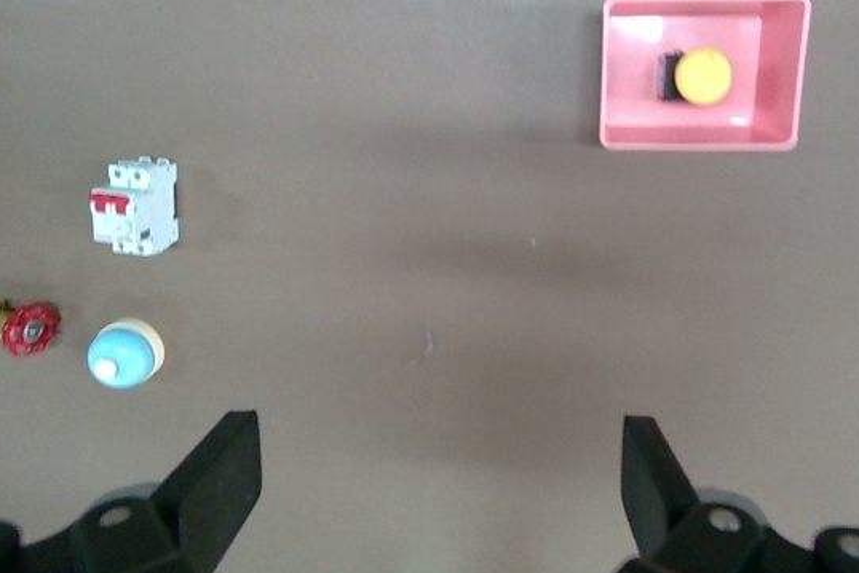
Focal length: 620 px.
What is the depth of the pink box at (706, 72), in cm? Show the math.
Real size ≈ 15.0 cm
Endpoints: (602, 72), (802, 72)
Size in the image = 802 - 602 = 200 px
Depth = focal length × real size / size in the image = 620 × 15.0 / 200 = 46.5 cm
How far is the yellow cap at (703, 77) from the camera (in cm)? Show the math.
Real size ≈ 3.9 cm
Endpoints: (703, 48), (703, 104)
Size in the image = 104 - 48 = 56 px
Depth = focal length × real size / size in the image = 620 × 3.9 / 56 = 43.2 cm
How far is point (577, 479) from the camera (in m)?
0.611
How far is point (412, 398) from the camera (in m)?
0.601
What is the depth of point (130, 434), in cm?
63.2
